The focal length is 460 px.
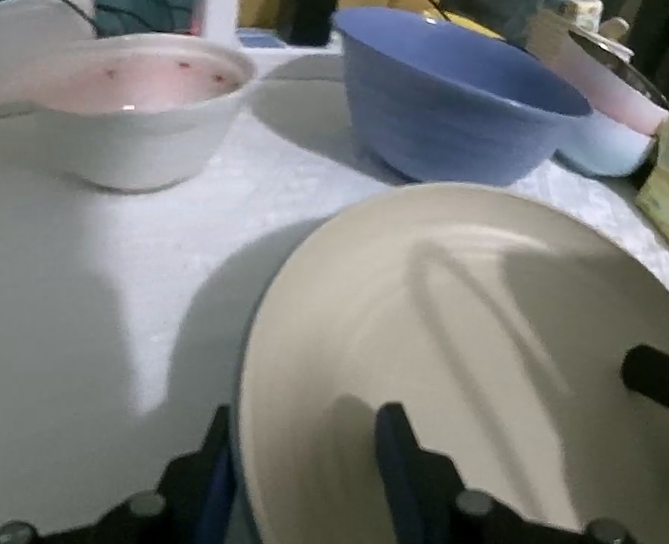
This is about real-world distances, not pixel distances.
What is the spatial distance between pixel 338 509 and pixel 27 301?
5.65 inches

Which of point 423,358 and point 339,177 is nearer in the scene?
point 423,358

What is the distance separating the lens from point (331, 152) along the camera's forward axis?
28.4 centimetres

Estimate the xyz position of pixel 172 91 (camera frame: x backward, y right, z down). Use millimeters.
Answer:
(-254, -97, -113)

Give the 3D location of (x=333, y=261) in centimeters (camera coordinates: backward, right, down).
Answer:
(-15.1, 0.0, -0.4)

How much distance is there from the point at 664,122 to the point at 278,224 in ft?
1.083

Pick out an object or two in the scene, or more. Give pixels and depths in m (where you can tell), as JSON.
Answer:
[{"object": "large cream plate", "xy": [496, 346], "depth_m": 0.167}, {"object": "white bowl", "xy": [139, 108]}, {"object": "blue bowl", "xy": [459, 101], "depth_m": 0.197}]

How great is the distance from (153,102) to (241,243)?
4.94 inches

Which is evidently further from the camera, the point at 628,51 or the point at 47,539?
the point at 628,51

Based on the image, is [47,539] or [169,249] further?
[169,249]

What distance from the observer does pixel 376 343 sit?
0.503 ft

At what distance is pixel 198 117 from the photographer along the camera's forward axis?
181 mm

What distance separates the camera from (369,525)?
0.109 metres

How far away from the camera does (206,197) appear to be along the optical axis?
22.5cm

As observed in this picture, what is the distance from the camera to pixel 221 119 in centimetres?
19.6

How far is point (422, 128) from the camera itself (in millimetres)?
223

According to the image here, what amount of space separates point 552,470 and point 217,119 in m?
0.197

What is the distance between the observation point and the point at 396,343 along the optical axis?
15.6cm
